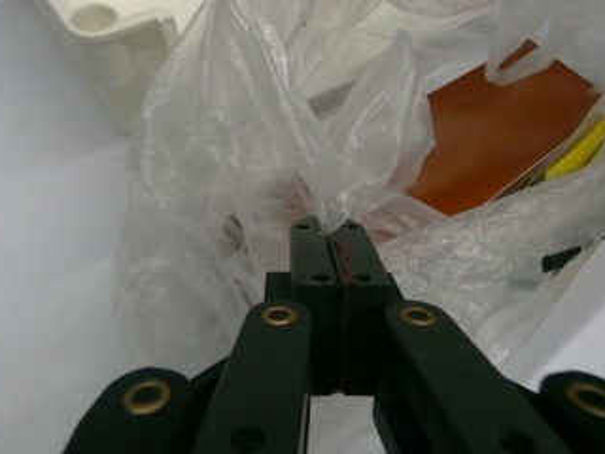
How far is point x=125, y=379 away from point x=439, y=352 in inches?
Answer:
Around 1.9 inches
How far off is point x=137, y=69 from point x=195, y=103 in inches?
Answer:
Around 1.4 inches
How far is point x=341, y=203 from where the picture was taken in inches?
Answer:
Around 4.8 inches
